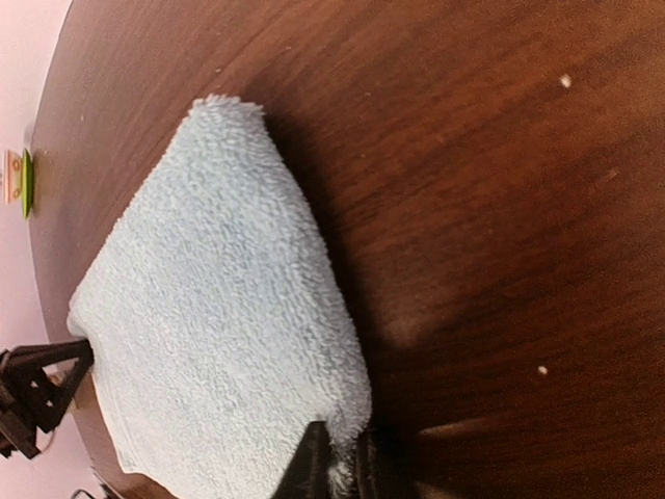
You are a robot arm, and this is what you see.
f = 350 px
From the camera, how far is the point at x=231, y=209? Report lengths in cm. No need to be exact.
The depth is 10 centimetres.
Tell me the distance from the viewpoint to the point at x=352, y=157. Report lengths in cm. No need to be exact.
Maybe 9 centimetres.
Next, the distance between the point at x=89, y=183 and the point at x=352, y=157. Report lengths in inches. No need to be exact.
Best guess: 10 inches.
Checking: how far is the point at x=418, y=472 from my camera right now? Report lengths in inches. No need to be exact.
Roughly 3 inches from the viewpoint.
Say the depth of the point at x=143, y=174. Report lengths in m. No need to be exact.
0.16 metres from the camera.
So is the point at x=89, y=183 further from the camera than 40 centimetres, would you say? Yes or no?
No
